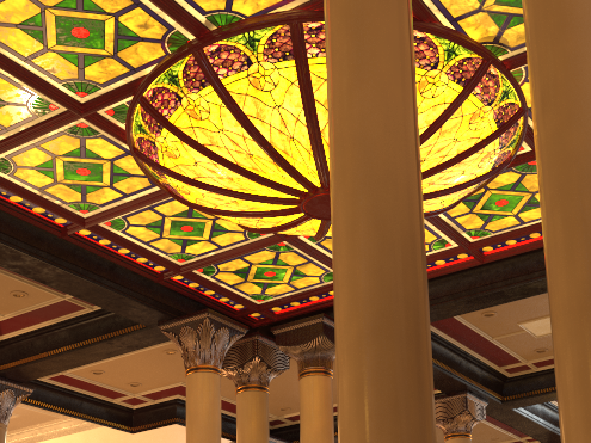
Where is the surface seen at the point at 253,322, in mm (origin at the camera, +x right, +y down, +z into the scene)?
(-460, 1119, 11593)

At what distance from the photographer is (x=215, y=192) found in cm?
798

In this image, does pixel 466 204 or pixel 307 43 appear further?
pixel 466 204

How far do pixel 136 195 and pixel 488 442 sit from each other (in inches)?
394

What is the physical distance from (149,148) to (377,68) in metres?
4.12

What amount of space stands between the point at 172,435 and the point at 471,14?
55.9 feet

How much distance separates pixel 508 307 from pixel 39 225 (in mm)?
5134

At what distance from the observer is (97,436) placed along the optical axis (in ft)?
67.7

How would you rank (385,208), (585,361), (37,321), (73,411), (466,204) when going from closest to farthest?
(585,361) → (385,208) → (466,204) → (37,321) → (73,411)

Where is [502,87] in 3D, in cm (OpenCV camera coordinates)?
(141, -91, 743)

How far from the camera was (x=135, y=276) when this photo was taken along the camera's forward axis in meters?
10.3

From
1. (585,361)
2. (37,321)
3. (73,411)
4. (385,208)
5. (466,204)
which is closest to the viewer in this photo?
(585,361)

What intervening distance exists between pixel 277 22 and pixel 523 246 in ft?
13.7

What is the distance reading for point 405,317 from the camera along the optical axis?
3.65 metres

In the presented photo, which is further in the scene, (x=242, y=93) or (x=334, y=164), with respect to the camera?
(x=242, y=93)

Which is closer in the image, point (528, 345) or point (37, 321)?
point (37, 321)

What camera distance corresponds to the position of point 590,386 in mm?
3070

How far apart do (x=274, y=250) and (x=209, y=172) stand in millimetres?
2298

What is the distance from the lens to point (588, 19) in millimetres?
3600

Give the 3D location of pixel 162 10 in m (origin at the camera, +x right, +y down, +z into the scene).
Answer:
(-0.82, -1.25, 6.80)

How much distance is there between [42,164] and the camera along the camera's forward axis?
8.52 meters

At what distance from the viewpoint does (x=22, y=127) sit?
8051mm

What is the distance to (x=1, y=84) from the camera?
7.57 metres
